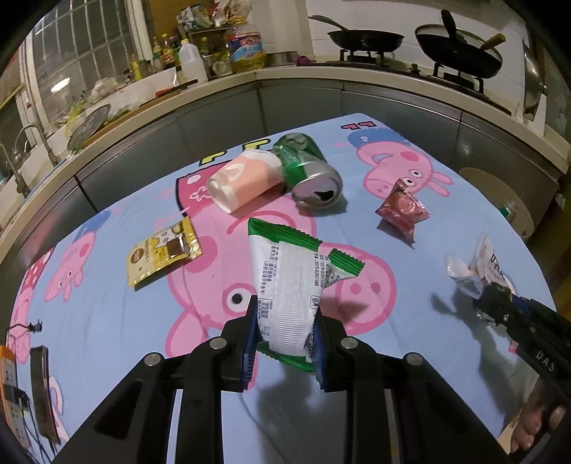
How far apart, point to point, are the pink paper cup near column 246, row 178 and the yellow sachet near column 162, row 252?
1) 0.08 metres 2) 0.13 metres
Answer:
2
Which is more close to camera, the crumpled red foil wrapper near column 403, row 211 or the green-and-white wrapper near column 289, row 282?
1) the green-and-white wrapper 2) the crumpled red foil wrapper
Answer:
1
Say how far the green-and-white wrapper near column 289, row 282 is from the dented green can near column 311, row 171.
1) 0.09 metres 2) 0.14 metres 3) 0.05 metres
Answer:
2
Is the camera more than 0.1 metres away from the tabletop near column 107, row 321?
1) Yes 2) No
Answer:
1
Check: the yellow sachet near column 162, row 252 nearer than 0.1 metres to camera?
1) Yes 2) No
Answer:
2
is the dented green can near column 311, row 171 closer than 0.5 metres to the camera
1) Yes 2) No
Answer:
1
